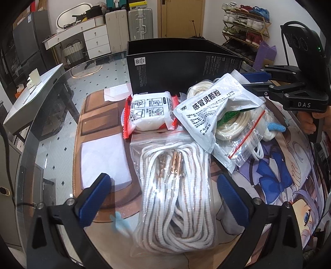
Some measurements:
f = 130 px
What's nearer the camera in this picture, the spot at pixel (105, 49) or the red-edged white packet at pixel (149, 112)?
the red-edged white packet at pixel (149, 112)
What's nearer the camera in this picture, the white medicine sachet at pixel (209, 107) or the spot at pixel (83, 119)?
the white medicine sachet at pixel (209, 107)
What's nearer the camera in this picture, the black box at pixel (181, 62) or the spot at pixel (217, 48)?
the black box at pixel (181, 62)
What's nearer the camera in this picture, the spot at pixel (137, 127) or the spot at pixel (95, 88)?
the spot at pixel (137, 127)
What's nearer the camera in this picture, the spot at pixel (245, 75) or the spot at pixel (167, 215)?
the spot at pixel (167, 215)
